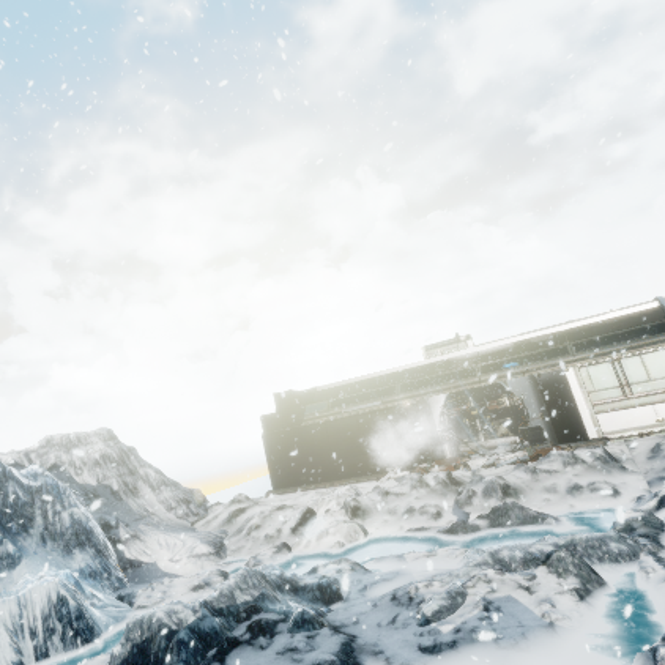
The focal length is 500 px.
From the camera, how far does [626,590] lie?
10.2 meters

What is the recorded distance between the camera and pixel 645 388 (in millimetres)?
19970

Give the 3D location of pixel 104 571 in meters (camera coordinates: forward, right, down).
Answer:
(15.63, -7.26, 7.53)

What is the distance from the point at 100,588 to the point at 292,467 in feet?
38.0

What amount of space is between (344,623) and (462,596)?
2.21 metres

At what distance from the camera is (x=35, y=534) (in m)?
16.2

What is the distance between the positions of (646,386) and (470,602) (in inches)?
538

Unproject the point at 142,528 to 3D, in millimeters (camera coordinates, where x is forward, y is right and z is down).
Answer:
(19228, -7436, 7579)

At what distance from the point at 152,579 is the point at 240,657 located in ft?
29.1

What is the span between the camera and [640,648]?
8.32 m

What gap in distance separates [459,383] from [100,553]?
50.7 ft

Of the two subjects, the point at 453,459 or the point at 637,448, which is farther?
the point at 453,459

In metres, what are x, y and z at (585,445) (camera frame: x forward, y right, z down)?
(19.95, 8.85, 3.99)

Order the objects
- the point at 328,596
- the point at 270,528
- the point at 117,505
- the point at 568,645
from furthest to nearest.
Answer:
the point at 117,505 → the point at 270,528 → the point at 328,596 → the point at 568,645

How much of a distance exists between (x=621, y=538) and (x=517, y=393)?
9779 millimetres

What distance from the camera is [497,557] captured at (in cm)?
1133

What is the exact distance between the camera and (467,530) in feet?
49.6

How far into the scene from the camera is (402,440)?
2314cm

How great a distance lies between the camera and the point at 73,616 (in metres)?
11.7

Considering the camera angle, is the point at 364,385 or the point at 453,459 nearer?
the point at 453,459

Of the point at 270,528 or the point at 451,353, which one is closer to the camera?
the point at 270,528

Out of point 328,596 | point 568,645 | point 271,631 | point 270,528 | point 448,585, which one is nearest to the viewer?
point 568,645

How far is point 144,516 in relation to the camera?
67.0ft
